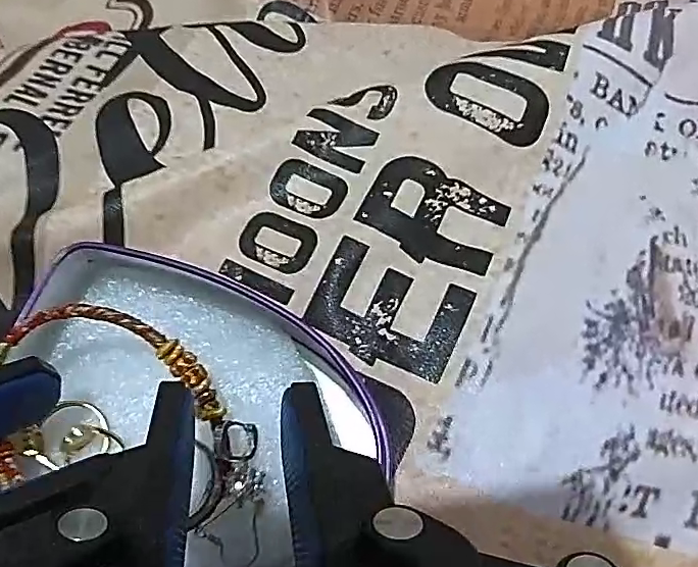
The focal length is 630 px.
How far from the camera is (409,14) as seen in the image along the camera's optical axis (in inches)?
12.77

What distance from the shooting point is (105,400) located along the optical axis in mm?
142

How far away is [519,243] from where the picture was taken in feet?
0.586

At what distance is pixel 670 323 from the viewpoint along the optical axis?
162 mm

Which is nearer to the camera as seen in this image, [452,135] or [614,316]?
[614,316]

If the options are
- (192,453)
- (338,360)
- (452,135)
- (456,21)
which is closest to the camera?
(192,453)

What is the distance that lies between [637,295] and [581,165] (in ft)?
0.154

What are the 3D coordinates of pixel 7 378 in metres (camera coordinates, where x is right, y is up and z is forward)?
(-0.074, -0.022, 0.123)

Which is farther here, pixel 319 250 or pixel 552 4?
pixel 552 4

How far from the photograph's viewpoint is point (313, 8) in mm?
319

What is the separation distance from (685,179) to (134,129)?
19.2 centimetres

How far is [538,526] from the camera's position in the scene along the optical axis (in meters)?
0.143

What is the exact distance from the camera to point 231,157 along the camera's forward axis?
0.188 m

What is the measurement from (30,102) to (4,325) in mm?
89

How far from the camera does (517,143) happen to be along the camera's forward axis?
192 mm

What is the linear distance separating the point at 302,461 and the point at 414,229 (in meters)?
0.097

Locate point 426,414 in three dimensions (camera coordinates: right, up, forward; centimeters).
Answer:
(2.1, -3.4, 16.1)
